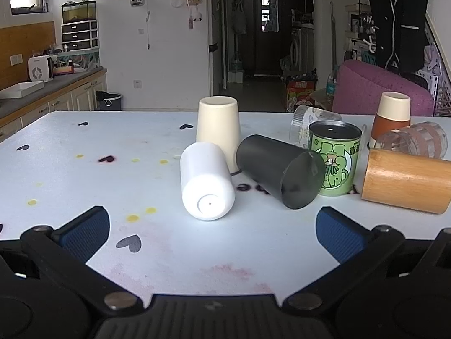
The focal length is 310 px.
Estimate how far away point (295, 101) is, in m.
2.791
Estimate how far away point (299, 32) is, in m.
3.544
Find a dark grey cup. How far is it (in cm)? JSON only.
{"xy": [279, 171], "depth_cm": 33.5}
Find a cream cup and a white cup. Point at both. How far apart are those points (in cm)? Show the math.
Cream cup: at (218, 124), depth ≈ 41.6 cm
White cup: at (207, 181), depth ≈ 32.1 cm
Offset across the image ≈ 6.4 cm
Depth offset = 41.6 - 32.1 = 9.5 cm
Straight-line distance = √(offset across the image² + depth offset²) = √(6.4² + 9.5²) = 11.5 cm
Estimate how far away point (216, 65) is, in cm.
310.7
